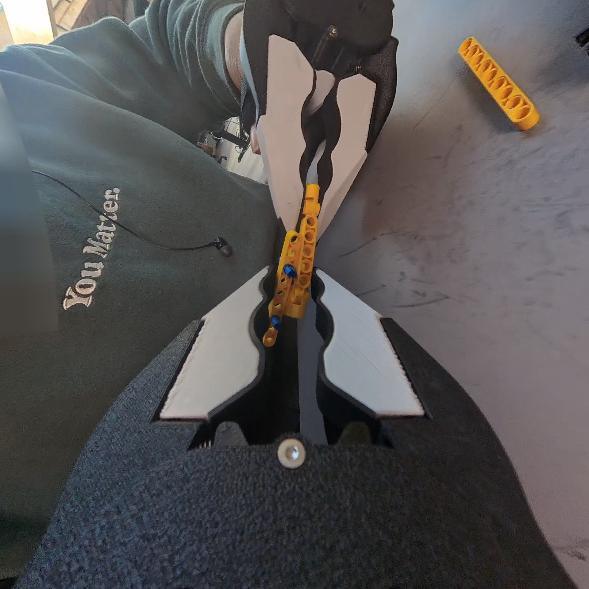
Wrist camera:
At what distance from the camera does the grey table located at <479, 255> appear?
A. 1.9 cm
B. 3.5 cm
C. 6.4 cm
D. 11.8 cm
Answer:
D.
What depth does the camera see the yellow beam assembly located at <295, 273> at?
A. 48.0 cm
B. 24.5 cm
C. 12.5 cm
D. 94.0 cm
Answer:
C.
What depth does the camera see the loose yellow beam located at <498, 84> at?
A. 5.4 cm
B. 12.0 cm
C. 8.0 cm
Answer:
B.
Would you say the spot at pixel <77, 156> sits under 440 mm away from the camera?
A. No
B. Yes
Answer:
B.
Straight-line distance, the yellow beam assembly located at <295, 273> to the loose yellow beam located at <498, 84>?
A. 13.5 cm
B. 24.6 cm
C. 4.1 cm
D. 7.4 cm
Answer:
A.
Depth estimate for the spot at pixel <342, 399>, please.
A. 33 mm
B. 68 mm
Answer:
B.
